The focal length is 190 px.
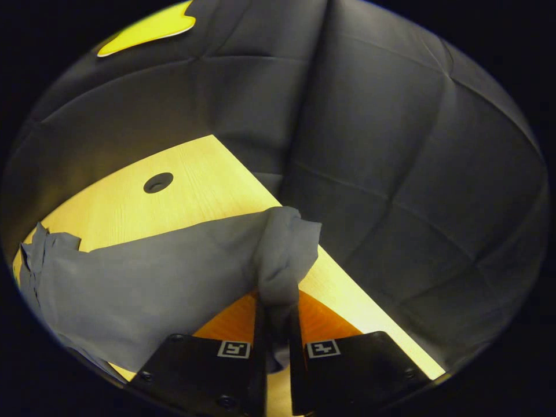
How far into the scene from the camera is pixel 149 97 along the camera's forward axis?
0.739ft

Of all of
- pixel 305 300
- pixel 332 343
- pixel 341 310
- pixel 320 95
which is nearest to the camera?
pixel 332 343

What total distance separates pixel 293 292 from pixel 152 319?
14.2 centimetres

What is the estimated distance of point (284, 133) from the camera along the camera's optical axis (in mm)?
465

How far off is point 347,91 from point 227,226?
0.343 m

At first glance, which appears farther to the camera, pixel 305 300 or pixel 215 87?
pixel 215 87

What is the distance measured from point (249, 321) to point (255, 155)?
1.547 feet

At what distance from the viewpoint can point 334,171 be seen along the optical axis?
407 millimetres

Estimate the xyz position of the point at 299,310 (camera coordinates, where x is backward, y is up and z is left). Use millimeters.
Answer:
(-102, -74, -15)

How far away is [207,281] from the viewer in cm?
15.1

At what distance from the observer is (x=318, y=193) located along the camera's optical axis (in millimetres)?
464

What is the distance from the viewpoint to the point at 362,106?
271 mm

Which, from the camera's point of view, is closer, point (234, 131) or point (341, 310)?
point (341, 310)

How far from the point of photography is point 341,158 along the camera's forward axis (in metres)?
0.375

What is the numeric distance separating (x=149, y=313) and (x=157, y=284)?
0.127 ft

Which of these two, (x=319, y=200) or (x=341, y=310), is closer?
(x=341, y=310)

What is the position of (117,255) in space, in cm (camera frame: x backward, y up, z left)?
(-15.7, -6.4, 19.6)

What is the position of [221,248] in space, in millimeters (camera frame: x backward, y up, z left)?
(-175, -45, 56)

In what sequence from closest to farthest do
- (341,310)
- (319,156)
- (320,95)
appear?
(341,310), (320,95), (319,156)

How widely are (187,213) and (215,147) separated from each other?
0.192 m

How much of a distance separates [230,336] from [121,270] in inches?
6.78

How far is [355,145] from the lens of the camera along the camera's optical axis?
1.095 ft

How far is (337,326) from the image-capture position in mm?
79
